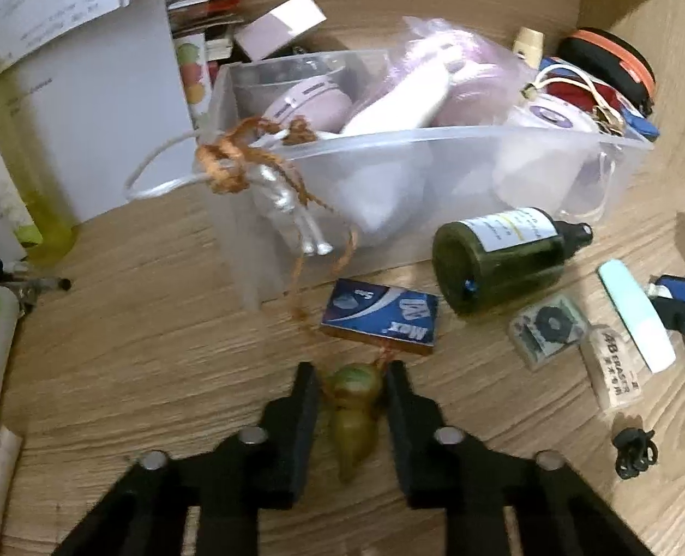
The 3D distance between the point at (368, 275) and the point at (543, 174) comes to 4.0 inches.
Looking through the camera, the point at (543, 174) is about 5.4 inches away.
Looking at the point at (581, 221) and the point at (222, 343), what sits nearer the lens is the point at (222, 343).
